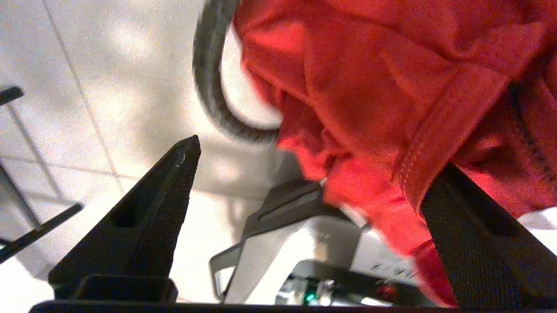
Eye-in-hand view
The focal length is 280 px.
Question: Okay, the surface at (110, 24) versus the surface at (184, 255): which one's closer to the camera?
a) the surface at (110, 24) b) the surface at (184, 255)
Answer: a

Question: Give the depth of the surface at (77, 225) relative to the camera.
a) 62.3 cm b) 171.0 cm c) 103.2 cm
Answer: c

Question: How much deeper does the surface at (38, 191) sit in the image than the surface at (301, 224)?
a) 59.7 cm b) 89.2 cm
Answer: a

